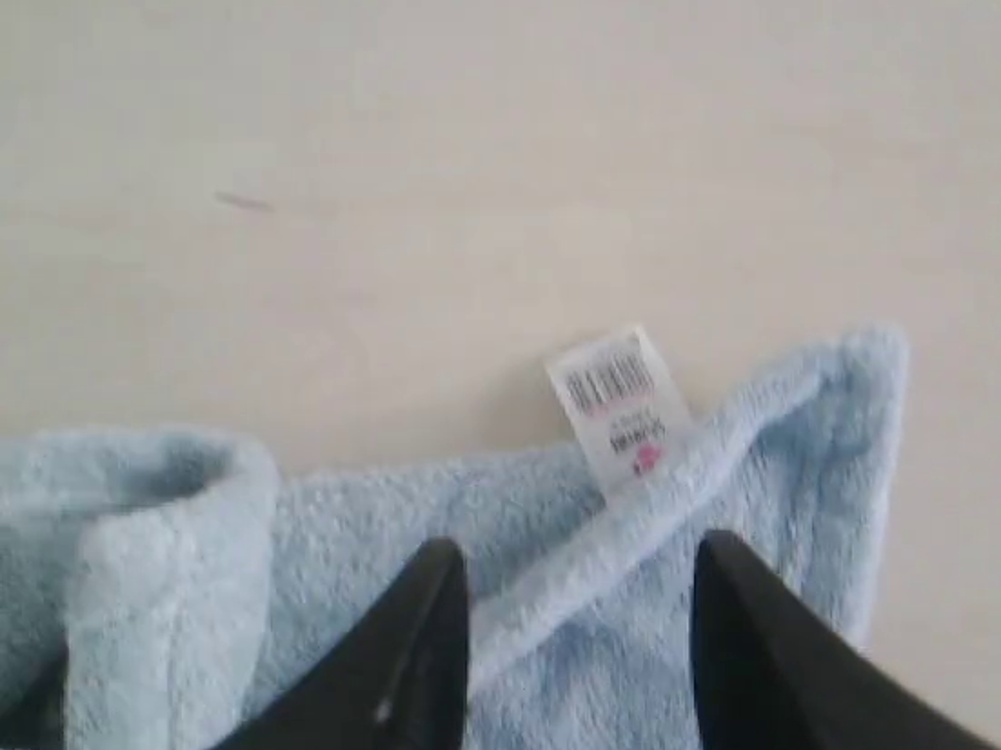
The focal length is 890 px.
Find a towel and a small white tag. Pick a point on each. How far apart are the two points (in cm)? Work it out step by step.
Towel: at (582, 692), depth ≈ 21.6 cm
Small white tag: at (618, 405), depth ≈ 23.3 cm
Offset in the image plane ≈ 6.9 cm
Depth offset = 23.3 - 21.6 = 1.7 cm
Straight-line distance = √(offset in the image plane² + depth offset²) = √(6.9² + 1.7²) = 7.1 cm
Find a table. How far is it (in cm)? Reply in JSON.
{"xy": [547, 146], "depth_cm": 25.1}
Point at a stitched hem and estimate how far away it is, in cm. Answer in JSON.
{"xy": [727, 440], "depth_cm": 22.7}
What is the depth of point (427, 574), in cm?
10.3
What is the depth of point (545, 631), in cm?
21.9
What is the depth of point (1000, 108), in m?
0.247
